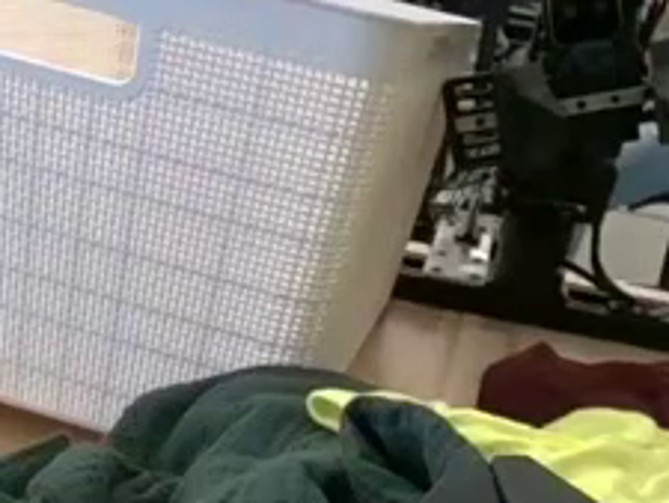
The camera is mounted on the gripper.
Question: How far off is the spot at (x=459, y=236) from whoever took this picture (m)? No need to be exact.
Answer: 0.83

Question: Estimate the camera's range to the spot at (x=120, y=156). (in m) No need to be exact.
Answer: 0.42

Question: How much distance lies between the spot at (x=459, y=236) and the spot at (x=251, y=385), point to point (m)? No need to be exact.
Answer: 0.46

